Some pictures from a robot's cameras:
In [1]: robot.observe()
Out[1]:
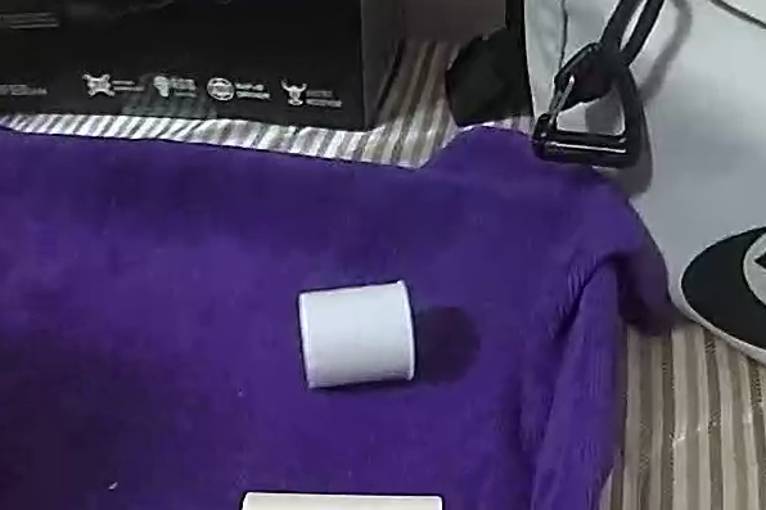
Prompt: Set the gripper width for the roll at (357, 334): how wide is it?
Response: 33mm

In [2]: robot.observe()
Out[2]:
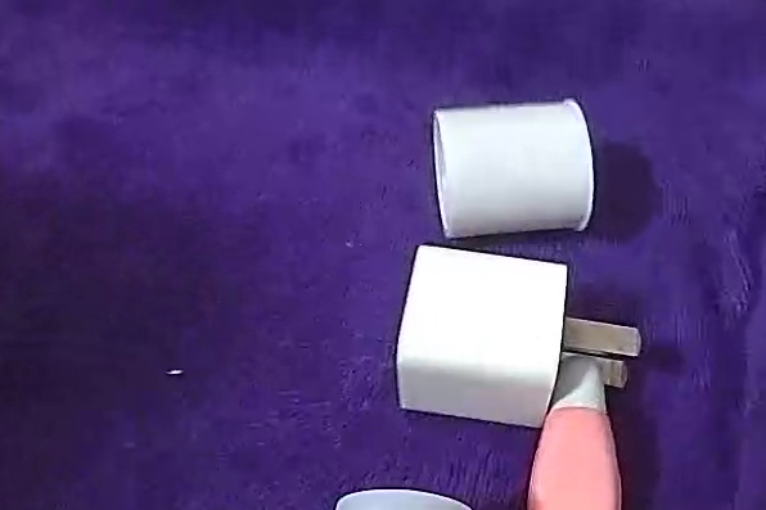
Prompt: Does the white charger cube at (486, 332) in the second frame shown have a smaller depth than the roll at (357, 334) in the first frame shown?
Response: yes

